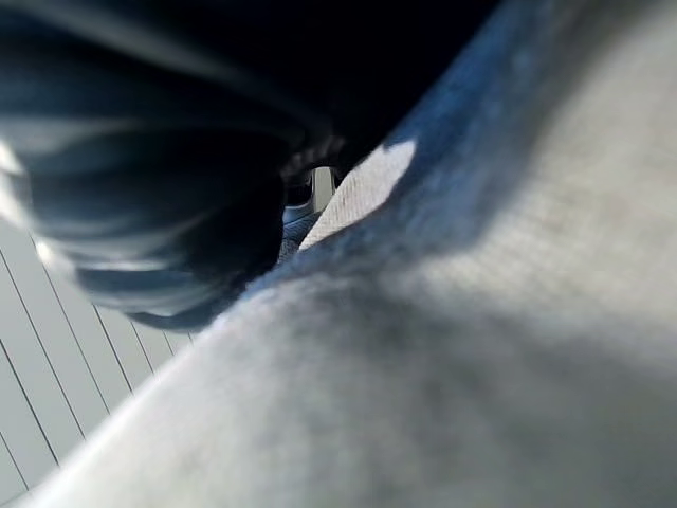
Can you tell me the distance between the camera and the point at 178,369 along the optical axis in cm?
6.5

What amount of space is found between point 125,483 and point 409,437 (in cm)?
4.6

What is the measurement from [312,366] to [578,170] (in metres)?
0.087

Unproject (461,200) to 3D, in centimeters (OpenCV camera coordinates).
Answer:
(3.9, -1.9, 9.3)

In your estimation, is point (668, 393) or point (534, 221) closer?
point (668, 393)

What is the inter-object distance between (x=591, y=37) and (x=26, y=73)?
11.5 cm

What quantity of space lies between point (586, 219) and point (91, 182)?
0.112m

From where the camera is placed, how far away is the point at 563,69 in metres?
0.086

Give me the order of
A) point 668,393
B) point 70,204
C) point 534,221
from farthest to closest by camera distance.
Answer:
1. point 534,221
2. point 70,204
3. point 668,393

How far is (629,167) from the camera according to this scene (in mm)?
81

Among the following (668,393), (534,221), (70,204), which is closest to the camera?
(668,393)

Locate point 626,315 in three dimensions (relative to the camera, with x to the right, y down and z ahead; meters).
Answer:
(0.057, 0.009, 0.063)

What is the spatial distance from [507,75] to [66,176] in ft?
0.356

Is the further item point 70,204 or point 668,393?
point 70,204

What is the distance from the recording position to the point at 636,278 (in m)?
0.076

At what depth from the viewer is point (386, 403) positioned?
6.5cm

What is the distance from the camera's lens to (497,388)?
0.063 metres

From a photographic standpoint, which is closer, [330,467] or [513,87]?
[330,467]

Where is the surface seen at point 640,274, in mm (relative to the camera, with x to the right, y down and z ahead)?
(73, 1, 76)

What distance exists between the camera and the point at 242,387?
0.202 ft

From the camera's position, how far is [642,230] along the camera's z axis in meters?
0.077

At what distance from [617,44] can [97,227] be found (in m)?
0.127

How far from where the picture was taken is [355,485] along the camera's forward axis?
0.180ft
